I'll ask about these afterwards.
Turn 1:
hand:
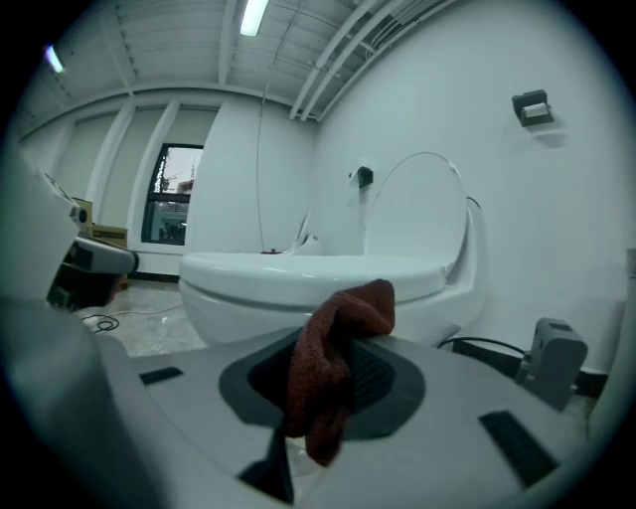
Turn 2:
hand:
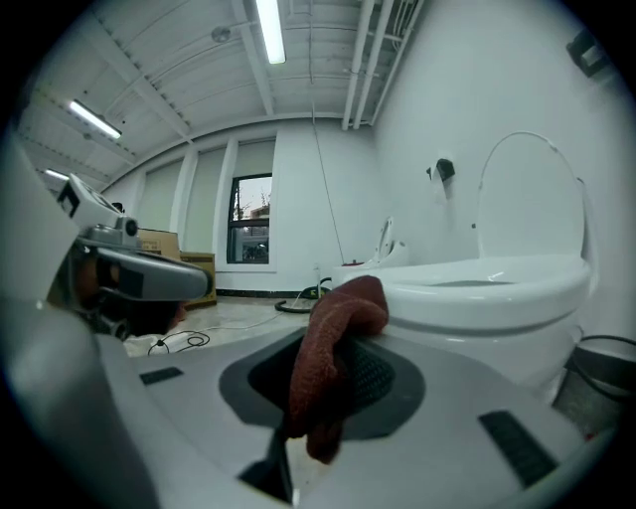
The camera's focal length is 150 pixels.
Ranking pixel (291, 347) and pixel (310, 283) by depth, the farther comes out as pixel (310, 283).
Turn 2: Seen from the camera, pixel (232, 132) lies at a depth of 1.95 metres.
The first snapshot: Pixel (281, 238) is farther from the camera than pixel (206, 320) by 1.72 metres.
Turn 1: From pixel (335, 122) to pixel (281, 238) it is 1.65 metres.
